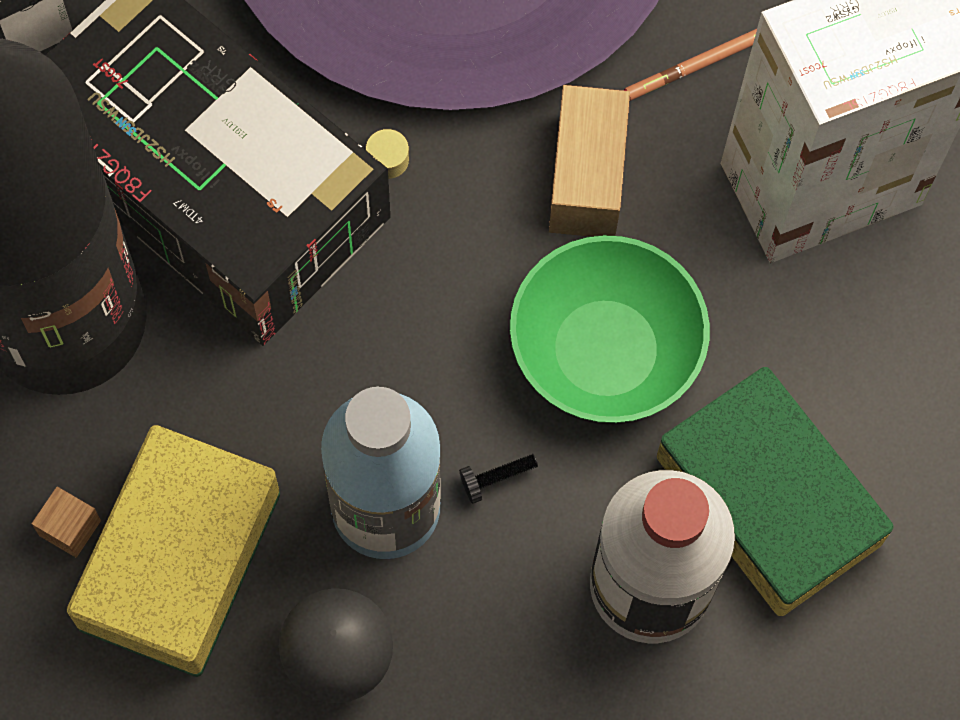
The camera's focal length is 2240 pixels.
d(the block at x=589, y=161, the bowl at x=609, y=329) = 9 cm
real distance the sponge at x=175, y=550 to the cap at x=390, y=151 = 26 cm
distance camera to the spot at pixel x=435, y=399 = 119 cm
depth to the spot at pixel x=77, y=535 = 114 cm
the bowl at x=609, y=329 depth (from camera) = 120 cm
the cap at x=390, y=151 distance from lens = 122 cm
